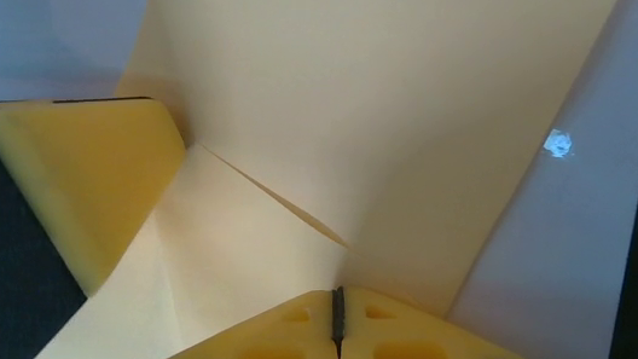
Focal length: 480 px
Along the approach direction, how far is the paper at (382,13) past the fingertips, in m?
0.019

